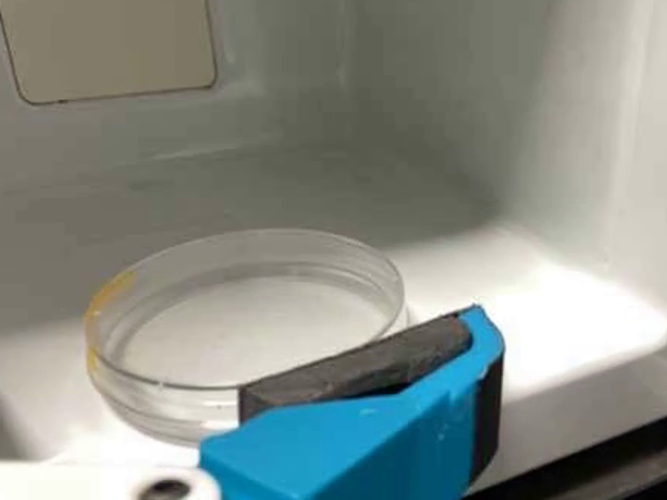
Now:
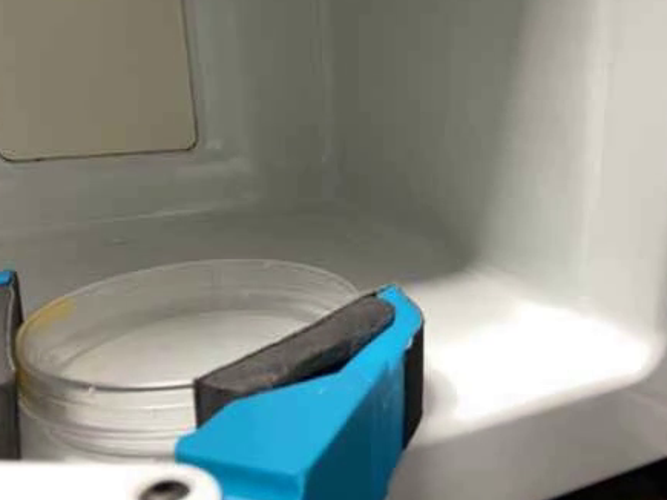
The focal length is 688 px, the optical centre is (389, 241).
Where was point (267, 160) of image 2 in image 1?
[286, 94]
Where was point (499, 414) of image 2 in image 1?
[526, 385]
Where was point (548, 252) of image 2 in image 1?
[573, 216]
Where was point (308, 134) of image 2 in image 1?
[327, 67]
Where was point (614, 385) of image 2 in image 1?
[633, 354]
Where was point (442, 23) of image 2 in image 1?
out of view
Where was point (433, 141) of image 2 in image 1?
[458, 90]
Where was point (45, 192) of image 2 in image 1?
[68, 129]
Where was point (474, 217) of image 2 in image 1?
[499, 171]
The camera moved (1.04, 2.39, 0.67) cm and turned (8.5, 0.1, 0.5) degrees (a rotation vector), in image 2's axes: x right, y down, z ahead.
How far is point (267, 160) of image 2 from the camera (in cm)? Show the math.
In image 1: (286, 94)
Lens distortion: small
Without the rotation = (286, 94) rotated by (-8.5, -0.1, -0.5) degrees = (286, 199)
Parallax in y = 199 − 160 = 39 px
Pixels from centre = 199 − 241 = -42 px
Depth = (focal length × move down − pixels from centre × move ahead) ÷ parallax = (688 × 2.39 − (-42) × 0.67) ÷ 39 = (1644.32 − (-28.14)) ÷ 39 = 1672.46 ÷ 39 = 42.9 cm
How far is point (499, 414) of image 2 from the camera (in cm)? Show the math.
In image 1: (526, 385)
Lens distortion: small
Without the rotation = (526, 385) rotated by (-8.5, -0.1, -0.5) degrees = (532, 494)
Parallax in y = 494 − 414 = 80 px
Pixels from centre = 494 − 241 = 253 px
Depth = (focal length × move down − pixels from centre × move ahead) ÷ parallax = (688 × 2.39 − 253 × 0.67) ÷ 80 = (1644.32 − 169.51) ÷ 80 = 1474.81 ÷ 80 = 18.4 cm
